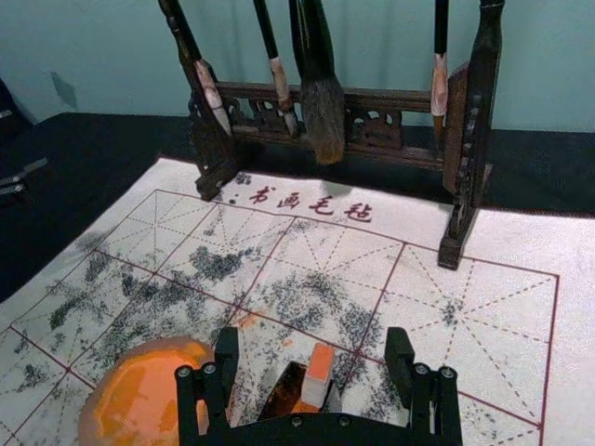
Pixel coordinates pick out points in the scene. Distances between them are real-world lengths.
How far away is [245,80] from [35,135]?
47.1 cm

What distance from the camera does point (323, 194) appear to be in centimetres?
34.8

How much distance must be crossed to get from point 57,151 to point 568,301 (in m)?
0.688

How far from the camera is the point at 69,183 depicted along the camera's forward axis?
505 mm

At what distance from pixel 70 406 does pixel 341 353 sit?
0.199 m

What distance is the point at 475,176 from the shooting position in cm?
24.7

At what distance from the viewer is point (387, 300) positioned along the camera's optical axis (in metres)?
0.254

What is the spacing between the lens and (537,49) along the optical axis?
299mm

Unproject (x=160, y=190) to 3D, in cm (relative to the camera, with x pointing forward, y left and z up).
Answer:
(43.2, 16.0, 3.8)

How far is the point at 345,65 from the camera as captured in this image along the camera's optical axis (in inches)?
15.26

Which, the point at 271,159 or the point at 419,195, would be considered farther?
the point at 271,159

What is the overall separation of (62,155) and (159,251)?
35.4cm

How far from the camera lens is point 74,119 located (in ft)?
2.246

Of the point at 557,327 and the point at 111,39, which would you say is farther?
the point at 111,39

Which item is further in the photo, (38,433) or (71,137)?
(71,137)

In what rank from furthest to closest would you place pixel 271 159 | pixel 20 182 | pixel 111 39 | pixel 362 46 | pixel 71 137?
pixel 71 137 > pixel 111 39 > pixel 271 159 > pixel 362 46 > pixel 20 182

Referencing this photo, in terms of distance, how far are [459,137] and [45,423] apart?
344 mm

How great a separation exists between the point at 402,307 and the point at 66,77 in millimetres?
711

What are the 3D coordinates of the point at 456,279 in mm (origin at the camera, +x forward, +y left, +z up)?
(254, -112, -39)

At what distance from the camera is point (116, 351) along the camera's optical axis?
28.4cm

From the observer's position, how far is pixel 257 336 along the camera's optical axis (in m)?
0.261

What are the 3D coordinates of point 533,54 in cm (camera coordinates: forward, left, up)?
(30.3, -19.8, 14.1)

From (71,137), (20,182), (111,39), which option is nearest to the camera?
(20,182)
